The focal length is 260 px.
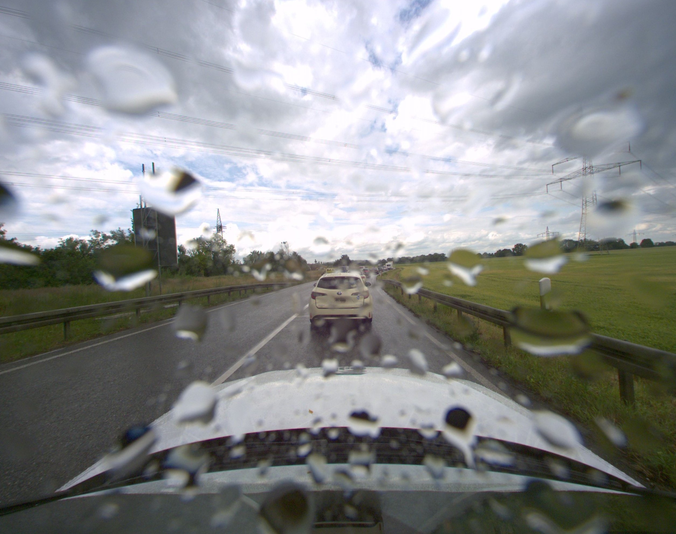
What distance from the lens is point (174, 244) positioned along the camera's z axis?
36.0 ft

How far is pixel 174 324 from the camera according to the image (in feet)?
25.5

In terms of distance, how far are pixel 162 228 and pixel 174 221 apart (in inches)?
26.5

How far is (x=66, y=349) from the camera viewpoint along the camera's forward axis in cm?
539

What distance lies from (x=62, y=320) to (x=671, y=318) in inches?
773

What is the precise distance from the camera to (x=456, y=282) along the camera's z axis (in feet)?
101

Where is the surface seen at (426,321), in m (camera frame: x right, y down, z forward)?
(2.54, 1.53, 7.41)

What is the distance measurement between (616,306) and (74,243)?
73.1 metres

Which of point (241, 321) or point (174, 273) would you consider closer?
point (241, 321)

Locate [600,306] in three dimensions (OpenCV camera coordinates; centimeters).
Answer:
(1306, 197, 1287)

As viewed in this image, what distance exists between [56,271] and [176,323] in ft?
121

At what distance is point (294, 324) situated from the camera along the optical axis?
23.6 ft

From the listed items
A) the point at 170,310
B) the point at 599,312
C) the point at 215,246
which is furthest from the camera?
the point at 215,246

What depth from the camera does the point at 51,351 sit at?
5.28m

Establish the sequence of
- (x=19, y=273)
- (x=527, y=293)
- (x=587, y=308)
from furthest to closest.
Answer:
(x=19, y=273) → (x=527, y=293) → (x=587, y=308)

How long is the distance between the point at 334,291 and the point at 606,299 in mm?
17055

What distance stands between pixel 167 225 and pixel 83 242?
56077 mm

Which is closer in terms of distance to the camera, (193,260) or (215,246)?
(193,260)

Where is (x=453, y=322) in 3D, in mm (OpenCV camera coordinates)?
(2989, 1414, 6712)

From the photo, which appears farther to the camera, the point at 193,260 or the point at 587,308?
the point at 193,260

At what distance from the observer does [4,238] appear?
37.5 ft

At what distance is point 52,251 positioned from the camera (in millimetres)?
41358

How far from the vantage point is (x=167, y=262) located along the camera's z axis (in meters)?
11.0
